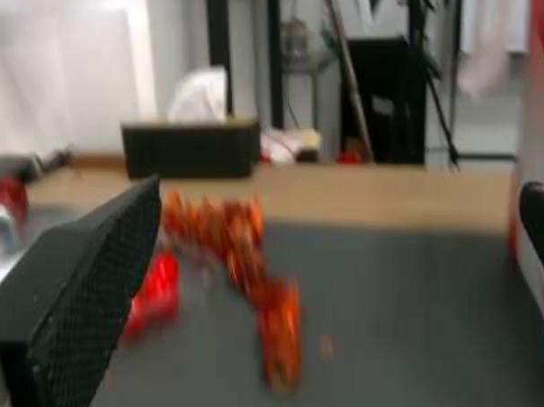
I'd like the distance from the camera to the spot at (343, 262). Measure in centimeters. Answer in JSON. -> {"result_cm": 49.4}
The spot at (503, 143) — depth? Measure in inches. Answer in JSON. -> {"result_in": 102.6}
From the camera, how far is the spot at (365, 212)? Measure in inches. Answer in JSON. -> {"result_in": 24.7}
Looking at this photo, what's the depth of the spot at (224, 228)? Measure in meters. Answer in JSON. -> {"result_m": 0.536}
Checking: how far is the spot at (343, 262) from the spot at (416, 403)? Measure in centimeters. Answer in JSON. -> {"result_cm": 19.8}
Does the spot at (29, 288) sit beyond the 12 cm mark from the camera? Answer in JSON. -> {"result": false}
